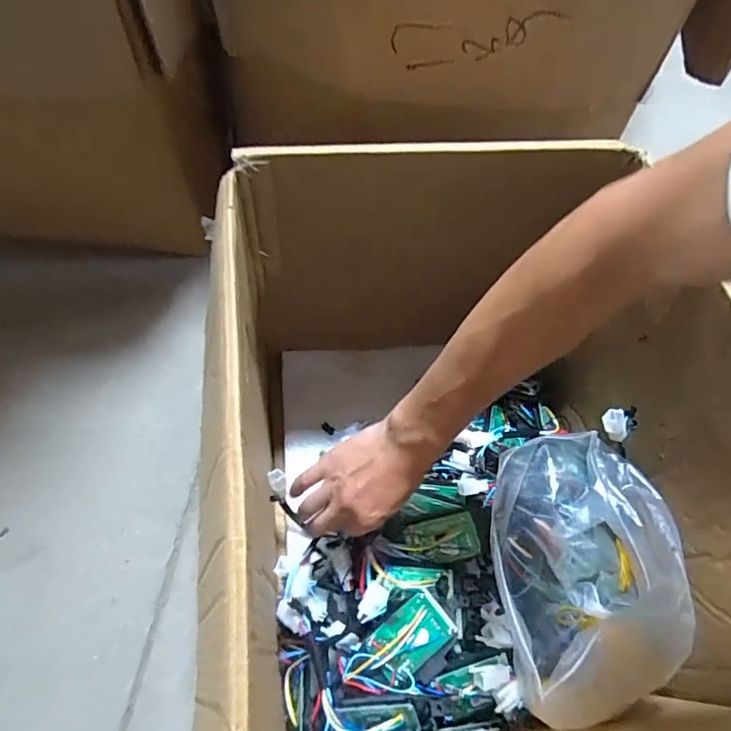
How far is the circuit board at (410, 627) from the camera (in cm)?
49.6
